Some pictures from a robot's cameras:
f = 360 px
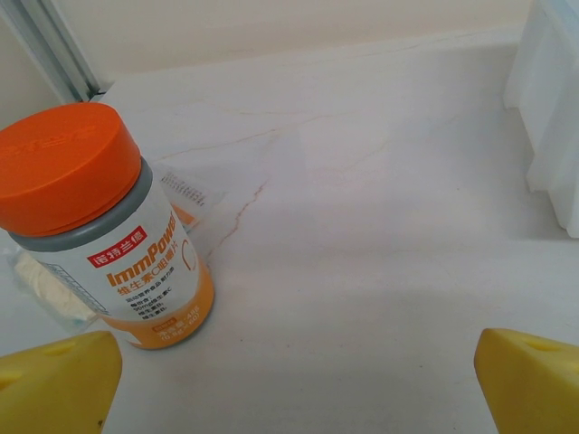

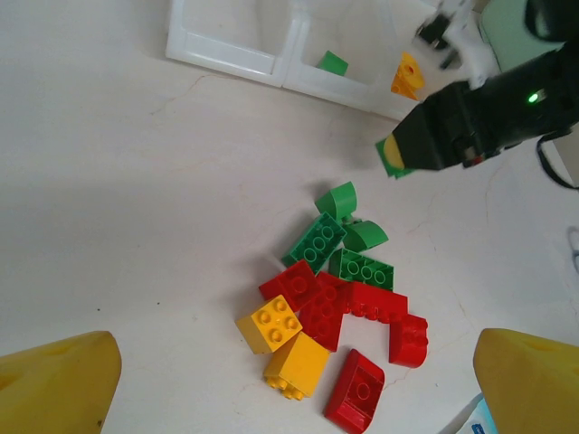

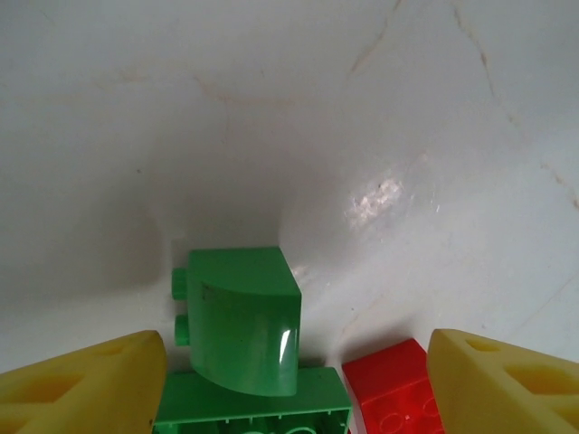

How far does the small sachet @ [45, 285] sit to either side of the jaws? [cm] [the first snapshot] Left by 14.9cm
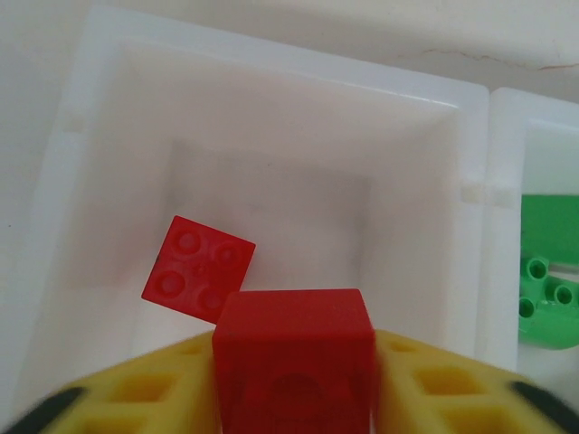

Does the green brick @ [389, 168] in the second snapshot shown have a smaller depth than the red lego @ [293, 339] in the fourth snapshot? No
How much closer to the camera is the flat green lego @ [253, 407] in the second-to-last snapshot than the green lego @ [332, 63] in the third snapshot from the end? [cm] 31.4cm
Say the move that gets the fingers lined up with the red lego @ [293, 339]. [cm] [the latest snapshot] Left by 0.1cm, up by 1.9cm
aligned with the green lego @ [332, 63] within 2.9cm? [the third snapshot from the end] No
